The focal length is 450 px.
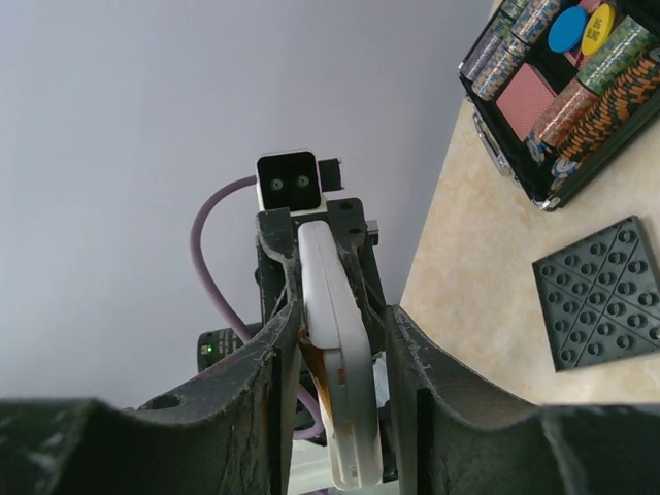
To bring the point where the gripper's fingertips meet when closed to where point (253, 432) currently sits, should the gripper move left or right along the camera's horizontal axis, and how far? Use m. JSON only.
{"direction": "left", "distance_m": 0.017}

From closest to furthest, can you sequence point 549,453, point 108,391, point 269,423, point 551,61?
point 549,453
point 269,423
point 551,61
point 108,391

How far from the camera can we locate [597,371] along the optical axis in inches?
16.85

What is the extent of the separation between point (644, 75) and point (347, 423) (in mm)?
441

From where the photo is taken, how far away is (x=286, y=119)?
26.47 inches

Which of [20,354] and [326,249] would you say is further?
[20,354]

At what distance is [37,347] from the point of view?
0.659 m

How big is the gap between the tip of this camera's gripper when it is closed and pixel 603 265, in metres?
0.393

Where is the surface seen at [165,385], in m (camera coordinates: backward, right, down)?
(-0.738, -0.267, 0.224)

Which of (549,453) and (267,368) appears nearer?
(549,453)

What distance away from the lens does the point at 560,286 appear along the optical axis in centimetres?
47.3

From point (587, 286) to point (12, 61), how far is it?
2.298 feet

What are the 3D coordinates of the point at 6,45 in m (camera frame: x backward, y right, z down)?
(-0.541, -0.377, -0.236)

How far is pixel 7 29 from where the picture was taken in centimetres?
53.7

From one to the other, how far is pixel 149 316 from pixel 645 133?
2.244ft

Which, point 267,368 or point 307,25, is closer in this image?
point 267,368

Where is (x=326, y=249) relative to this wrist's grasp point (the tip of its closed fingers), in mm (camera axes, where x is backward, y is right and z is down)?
(-32, -6, -21)

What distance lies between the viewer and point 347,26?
2.167 ft

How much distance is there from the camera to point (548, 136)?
0.483 metres

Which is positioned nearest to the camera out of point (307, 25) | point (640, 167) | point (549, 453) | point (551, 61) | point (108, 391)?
point (549, 453)

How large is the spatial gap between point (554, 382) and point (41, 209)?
668 millimetres

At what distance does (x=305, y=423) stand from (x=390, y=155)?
0.500 meters

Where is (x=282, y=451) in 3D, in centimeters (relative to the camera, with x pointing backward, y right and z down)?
(-9.9, -1.1, 4.5)

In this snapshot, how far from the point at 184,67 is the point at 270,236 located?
453 mm

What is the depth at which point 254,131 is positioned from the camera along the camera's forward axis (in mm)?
663

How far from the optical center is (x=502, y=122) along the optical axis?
1.889 ft

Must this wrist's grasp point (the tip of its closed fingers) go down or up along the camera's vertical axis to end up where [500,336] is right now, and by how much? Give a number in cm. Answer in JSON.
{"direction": "down", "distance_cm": 9.2}
